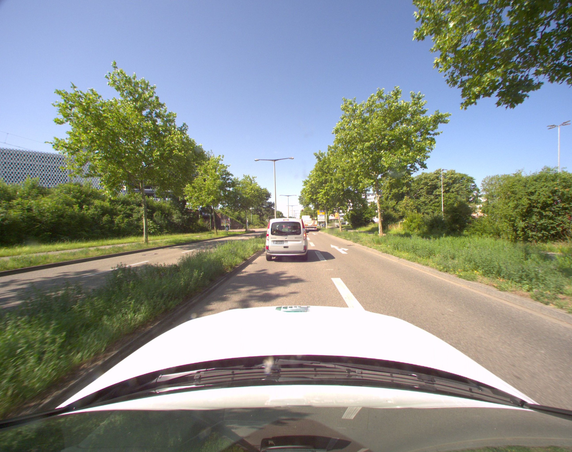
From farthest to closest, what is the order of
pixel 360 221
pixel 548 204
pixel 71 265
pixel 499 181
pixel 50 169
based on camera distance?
pixel 50 169, pixel 360 221, pixel 499 181, pixel 548 204, pixel 71 265

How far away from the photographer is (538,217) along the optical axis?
1128 centimetres

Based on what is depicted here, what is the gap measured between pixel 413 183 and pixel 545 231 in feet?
253

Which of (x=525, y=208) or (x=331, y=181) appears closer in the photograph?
(x=525, y=208)

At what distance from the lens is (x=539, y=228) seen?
11272 mm

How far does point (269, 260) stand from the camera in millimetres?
8547

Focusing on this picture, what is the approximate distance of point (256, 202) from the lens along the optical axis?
46217 mm

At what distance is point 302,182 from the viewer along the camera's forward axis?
46.1m

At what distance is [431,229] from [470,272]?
19207 mm

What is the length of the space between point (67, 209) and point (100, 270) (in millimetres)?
21412

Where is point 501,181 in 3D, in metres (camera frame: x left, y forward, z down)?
(-12.37, 12.50, -2.52)

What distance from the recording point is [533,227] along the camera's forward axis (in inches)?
476

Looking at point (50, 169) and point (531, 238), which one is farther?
point (50, 169)

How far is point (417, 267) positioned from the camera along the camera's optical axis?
717 centimetres

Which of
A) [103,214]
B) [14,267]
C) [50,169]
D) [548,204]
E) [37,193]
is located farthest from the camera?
[50,169]

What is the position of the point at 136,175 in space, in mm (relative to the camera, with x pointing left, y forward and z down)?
(11847, 16490, -3761)

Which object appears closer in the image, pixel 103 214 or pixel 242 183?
pixel 103 214

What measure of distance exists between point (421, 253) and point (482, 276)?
3.24 metres

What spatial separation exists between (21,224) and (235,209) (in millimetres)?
33220

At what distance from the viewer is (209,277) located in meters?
5.05

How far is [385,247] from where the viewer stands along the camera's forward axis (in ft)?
36.0

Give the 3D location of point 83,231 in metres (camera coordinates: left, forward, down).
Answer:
(21.55, 22.33, 0.74)

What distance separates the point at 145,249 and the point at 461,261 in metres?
16.5
